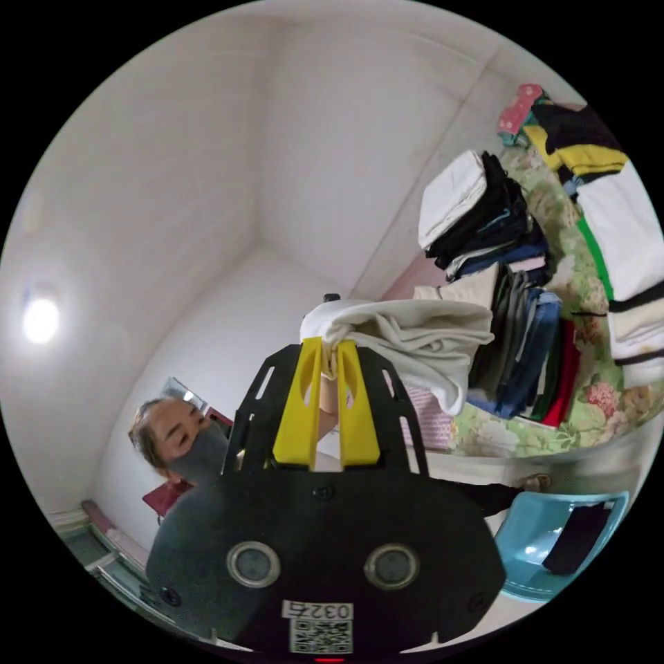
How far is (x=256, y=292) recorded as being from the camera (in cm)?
229.4

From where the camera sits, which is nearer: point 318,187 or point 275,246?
point 318,187

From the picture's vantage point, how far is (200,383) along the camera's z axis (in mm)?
1837

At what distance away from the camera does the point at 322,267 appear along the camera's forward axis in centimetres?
241.3

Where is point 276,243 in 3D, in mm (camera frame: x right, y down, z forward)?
(-724, -1257, 2389)

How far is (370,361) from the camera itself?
9.7 centimetres

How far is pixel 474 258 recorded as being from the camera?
41.9 centimetres

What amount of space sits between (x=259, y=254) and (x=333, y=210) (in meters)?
1.322

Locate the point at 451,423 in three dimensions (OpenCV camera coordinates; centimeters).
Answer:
(39.8, 28.2, 53.4)

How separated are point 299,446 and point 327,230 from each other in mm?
2128

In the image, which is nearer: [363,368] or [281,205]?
[363,368]

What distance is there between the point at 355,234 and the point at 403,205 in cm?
59.3

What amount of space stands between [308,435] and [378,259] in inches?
80.97

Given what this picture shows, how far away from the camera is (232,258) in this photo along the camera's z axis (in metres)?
2.233

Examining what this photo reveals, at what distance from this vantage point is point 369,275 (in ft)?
7.040

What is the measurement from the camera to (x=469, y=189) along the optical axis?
309 millimetres

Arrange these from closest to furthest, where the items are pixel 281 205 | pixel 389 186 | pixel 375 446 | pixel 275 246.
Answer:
pixel 375 446
pixel 389 186
pixel 281 205
pixel 275 246

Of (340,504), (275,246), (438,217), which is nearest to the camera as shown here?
(340,504)

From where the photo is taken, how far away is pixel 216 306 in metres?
2.145

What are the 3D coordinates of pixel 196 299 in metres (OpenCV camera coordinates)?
(-1.694, -0.479, 2.113)

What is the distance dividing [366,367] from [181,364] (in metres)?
2.479

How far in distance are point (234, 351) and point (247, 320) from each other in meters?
0.398

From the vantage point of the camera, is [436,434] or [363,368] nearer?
[363,368]
